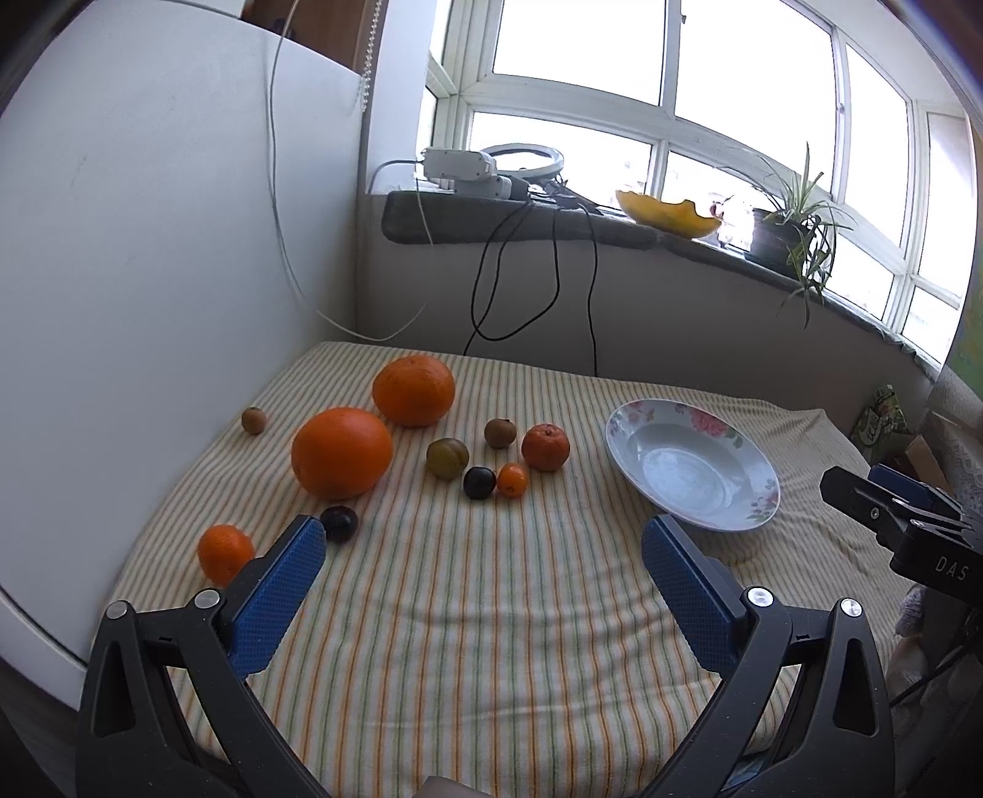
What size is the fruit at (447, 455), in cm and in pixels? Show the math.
Physical span ~ 3.3 cm
Opposite edges: (447, 437), (447, 480)
Span in the image = 480 - 437 = 43 px
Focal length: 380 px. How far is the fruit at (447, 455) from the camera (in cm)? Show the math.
Distance from the camera = focal length * physical span / span in the image = 380 * 3.3 / 43 = 29.2 cm
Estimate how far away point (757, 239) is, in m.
0.543
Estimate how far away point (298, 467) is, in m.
0.229
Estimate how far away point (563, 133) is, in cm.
103.3
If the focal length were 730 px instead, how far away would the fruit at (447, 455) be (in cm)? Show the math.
Distance from the camera = focal length * physical span / span in the image = 730 * 3.3 / 43 = 56.0 cm
